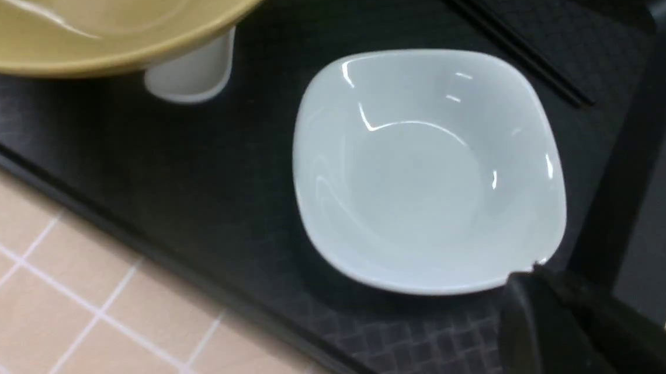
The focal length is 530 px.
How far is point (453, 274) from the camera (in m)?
0.239
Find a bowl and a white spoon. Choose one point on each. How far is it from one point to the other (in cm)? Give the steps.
Bowl: pixel (111, 6), depth ≈ 28.7 cm
White spoon: pixel (192, 76), depth ≈ 28.5 cm
Difference in the image plane ≈ 5.8 cm
Depth difference = 28.7 - 28.5 = 0.2 cm
Distance = √(difference in the image plane² + depth difference²) = √(5.8² + 0.2²) = 5.8 cm
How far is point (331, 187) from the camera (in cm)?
26.6
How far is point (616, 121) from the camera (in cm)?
30.7
